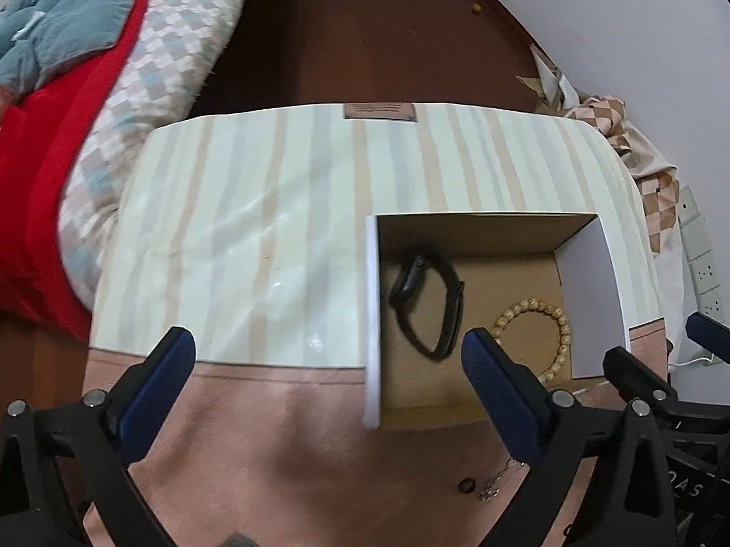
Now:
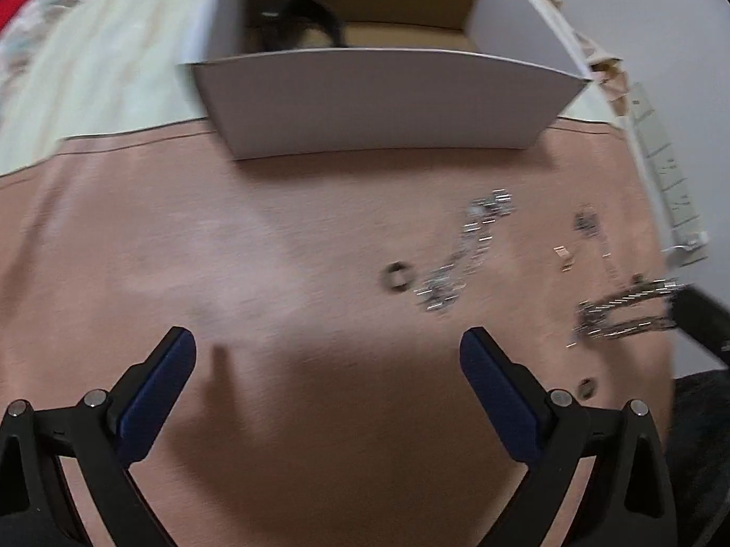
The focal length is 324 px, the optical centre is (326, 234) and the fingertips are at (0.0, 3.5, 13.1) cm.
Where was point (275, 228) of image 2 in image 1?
[393, 460]
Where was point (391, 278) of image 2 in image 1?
[461, 487]
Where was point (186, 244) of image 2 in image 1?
[331, 467]
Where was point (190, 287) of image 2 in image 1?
[332, 493]
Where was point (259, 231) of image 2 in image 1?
[383, 462]
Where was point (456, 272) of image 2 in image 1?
[502, 479]
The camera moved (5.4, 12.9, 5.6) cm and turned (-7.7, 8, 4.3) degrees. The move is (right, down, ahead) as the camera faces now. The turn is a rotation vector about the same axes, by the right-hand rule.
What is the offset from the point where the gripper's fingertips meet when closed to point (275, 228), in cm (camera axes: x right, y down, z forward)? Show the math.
Same point in image 1: (393, 460)
Lens distortion: too large to triangulate
Depth ≈ 14.7 cm
Right of the camera = (x - centre x) × depth / focal length = (275 - 326) × 14.7 / 324 = -2.3 cm
Down from the camera = (y - centre y) × depth / focal length = (228 - 234) × 14.7 / 324 = -0.3 cm
From the fingertips = (right, down, depth) - fingertips = (-2.3, -0.3, 14.7) - (0.0, 3.5, 13.1) = (-2.3, -3.8, 1.6) cm
Between the fingers? no
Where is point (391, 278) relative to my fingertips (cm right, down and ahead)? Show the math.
Same point in image 1: (461, 487)
Lens distortion: too large to triangulate
Depth ≈ 14.2 cm
Right of the camera = (x - centre x) × depth / focal length = (391 - 326) × 14.2 / 324 = 2.8 cm
Down from the camera = (y - centre y) × depth / focal length = (278 - 234) × 14.2 / 324 = 1.9 cm
From the fingertips = (right, down, depth) - fingertips = (2.8, 1.9, 14.2) - (0.0, 3.5, 13.1) = (2.8, -1.6, 1.1) cm
Between the fingers? maybe
